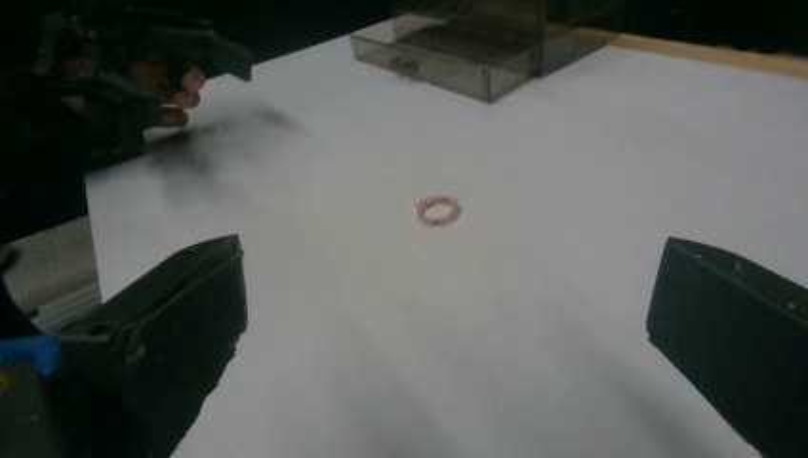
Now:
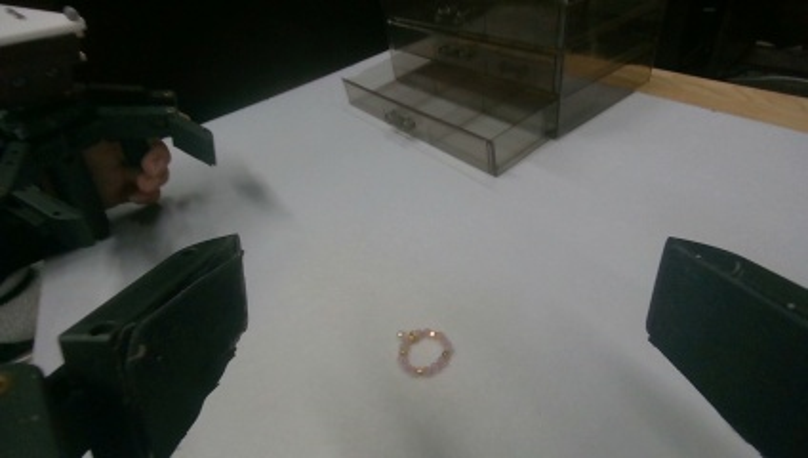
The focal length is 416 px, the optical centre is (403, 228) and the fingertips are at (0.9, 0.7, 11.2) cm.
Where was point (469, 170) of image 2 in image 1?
[466, 100]
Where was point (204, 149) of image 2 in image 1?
[242, 65]
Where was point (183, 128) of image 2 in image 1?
[223, 46]
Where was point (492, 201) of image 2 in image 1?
[488, 120]
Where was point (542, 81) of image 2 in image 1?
[527, 25]
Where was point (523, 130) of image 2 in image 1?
[511, 71]
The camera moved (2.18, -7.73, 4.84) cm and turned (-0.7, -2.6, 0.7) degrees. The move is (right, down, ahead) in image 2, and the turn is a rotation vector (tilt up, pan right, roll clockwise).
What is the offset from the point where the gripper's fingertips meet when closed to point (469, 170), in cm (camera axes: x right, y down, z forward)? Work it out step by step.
In image 1: (466, 100)
Lens distortion: small
Without the rotation = (466, 100) rotated by (0.7, 2.6, -0.7) degrees = (484, 92)
Shift in y = 92 - 170 = -78 px
Pixels from centre = 92 - 228 = -136 px
Depth = (focal length * move down - pixels from centre * move ahead) / shift = (416 * (-7.73) - (-136) * 4.84) / (-78) = (-3215.68 - (-658.24)) / (-78) = -2557.44 / (-78) = 32.8 cm
Right of the camera = (x - centre x) * depth / focal length = (469 - 403) * 32.8 / 416 = 5.2 cm
Down from the camera = (y - centre y) * depth / focal length = (170 - 228) * 32.8 / 416 = -4.6 cm
Offset = (right, down, depth) - fingertips = (5.2, -4.6, 32.8) - (0.9, 0.7, 11.2) = (4.3, -5.3, 21.6) cm
Between the fingers? no
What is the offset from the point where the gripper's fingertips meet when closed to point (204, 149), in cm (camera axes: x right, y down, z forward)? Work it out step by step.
In image 1: (242, 65)
Lens distortion: small
Without the rotation = (242, 65) rotated by (0.7, 2.6, -0.7) degrees = (261, 64)
Shift in y = 64 - 149 = -85 px
Pixels from centre = 64 - 228 = -164 px
Depth = (focal length * move down - pixels from centre * move ahead) / shift = (416 * (-7.73) - (-164) * 4.84) / (-85) = (-3215.68 - (-793.76)) / (-85) = -2421.92 / (-85) = 28.5 cm
Right of the camera = (x - centre x) * depth / focal length = (204 - 403) * 28.5 / 416 = -13.6 cm
Down from the camera = (y - centre y) * depth / focal length = (149 - 228) * 28.5 / 416 = -5.4 cm
Offset = (right, down, depth) - fingertips = (-13.6, -5.4, 28.5) - (0.9, 0.7, 11.2) = (-14.5, -6.1, 17.3) cm
Between the fingers? no
